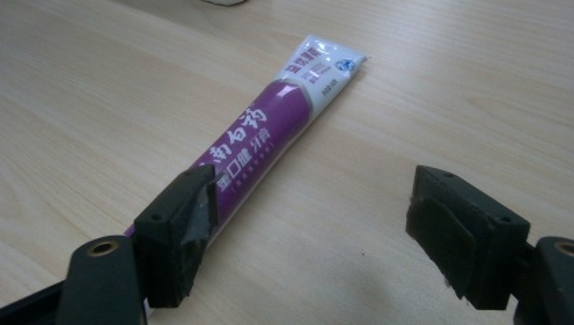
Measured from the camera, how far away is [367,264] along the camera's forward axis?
13.3cm

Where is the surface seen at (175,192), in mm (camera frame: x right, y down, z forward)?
(-29, 8, 77)

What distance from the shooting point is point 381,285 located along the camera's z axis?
5.04 inches

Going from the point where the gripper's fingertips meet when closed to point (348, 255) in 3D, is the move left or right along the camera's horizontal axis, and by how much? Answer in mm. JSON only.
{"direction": "right", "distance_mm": 20}

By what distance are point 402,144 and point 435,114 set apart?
0.110ft

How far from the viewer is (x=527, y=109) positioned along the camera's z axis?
0.182 meters

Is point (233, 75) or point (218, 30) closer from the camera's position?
point (233, 75)

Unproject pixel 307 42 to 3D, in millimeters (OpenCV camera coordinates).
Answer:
(14, -79, 193)

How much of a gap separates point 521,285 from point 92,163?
193mm

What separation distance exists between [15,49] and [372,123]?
274 millimetres

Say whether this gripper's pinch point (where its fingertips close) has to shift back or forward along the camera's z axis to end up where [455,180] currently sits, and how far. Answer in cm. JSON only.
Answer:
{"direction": "back", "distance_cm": 3.3}

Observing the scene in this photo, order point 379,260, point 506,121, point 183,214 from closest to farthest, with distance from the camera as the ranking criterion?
point 183,214
point 379,260
point 506,121

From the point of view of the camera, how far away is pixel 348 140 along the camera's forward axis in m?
0.171

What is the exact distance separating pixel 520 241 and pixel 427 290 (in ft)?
0.244

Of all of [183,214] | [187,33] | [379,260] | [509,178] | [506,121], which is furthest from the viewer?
[187,33]

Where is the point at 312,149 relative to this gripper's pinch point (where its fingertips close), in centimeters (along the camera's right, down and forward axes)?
(0.6, -1.4, 5.6)

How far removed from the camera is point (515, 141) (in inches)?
6.63

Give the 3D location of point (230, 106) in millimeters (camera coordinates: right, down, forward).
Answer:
(-35, -36, 188)

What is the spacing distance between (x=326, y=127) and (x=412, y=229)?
0.096m

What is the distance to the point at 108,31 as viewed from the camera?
0.774ft

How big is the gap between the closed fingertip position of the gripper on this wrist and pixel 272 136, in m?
0.038

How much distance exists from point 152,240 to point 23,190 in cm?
14.5

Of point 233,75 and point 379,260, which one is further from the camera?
point 233,75

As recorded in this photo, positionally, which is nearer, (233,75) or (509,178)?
(509,178)

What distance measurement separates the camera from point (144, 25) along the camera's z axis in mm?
240

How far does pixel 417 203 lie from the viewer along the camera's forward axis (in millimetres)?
87

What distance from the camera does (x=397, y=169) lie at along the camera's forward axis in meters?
0.160
